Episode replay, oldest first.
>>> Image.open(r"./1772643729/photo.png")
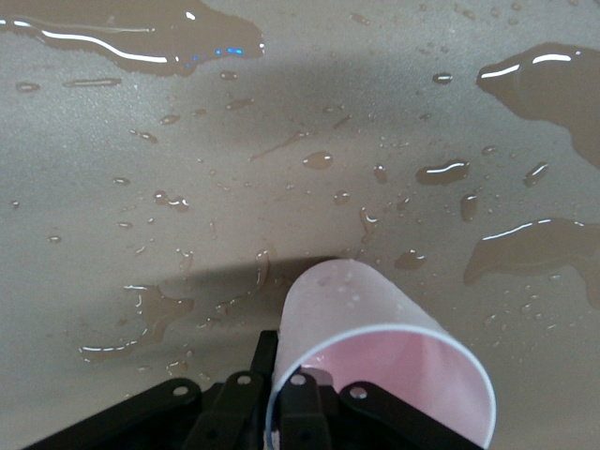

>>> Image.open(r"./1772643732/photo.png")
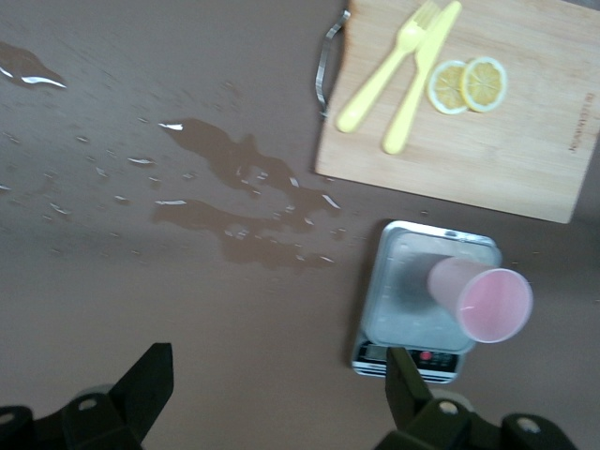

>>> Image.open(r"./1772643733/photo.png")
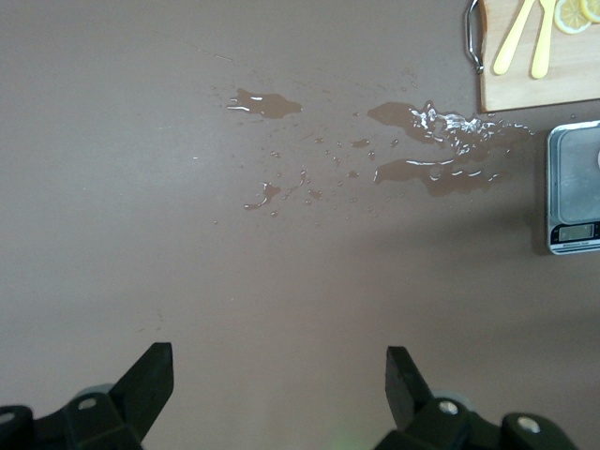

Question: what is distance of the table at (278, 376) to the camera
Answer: Estimated at 25 in.

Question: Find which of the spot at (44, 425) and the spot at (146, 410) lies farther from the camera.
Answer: I think the spot at (146, 410).

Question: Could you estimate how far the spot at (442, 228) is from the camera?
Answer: About 23 in from the camera.

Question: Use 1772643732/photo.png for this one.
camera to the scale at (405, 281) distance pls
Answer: The scale at (405, 281) sits about 17 in away.

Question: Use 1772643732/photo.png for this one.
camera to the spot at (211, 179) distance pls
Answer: About 16 in.

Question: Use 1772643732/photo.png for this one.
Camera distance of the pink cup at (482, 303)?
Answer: It's 14 in away.

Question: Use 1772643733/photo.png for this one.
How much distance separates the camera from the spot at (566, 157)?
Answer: Estimated at 21 in.

